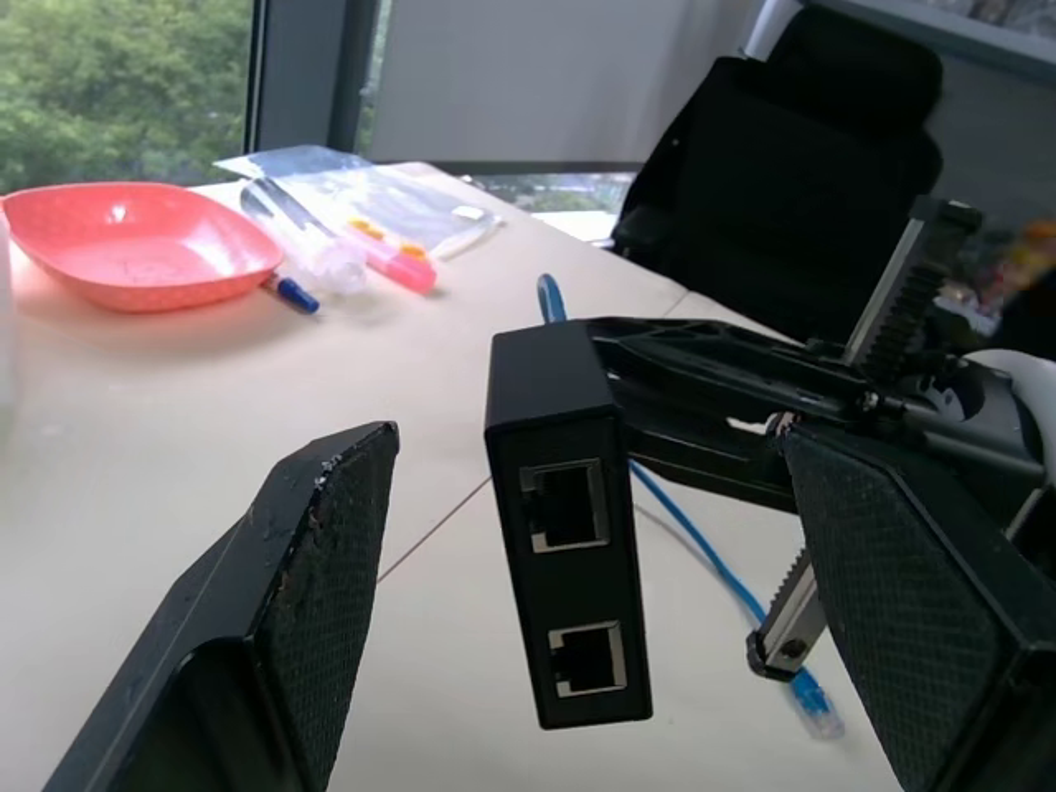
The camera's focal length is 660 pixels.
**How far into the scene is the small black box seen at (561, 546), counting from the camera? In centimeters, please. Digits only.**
9.8

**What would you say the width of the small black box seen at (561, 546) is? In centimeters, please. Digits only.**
1.9

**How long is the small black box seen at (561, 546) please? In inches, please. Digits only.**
2.6

